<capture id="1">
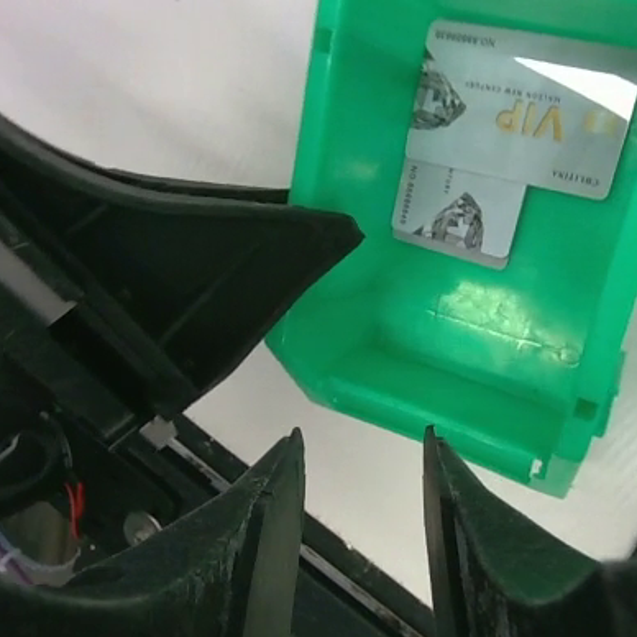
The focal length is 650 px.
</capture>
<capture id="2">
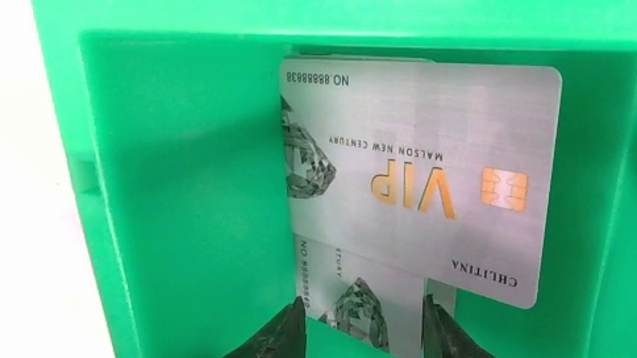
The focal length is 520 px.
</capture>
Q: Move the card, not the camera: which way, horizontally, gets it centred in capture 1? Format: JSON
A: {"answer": "left"}
